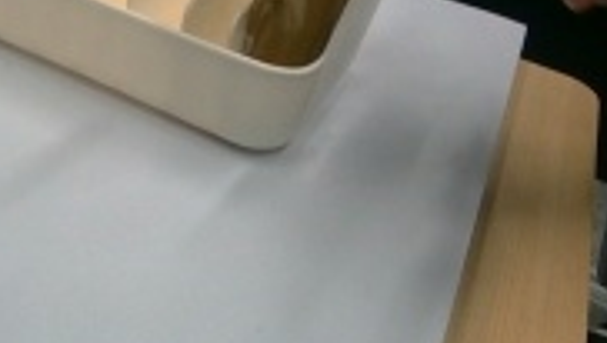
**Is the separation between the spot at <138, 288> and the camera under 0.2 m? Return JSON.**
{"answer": false}

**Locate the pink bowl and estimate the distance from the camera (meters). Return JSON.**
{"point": null, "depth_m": null}

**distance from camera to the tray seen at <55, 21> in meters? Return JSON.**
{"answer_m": 0.320}

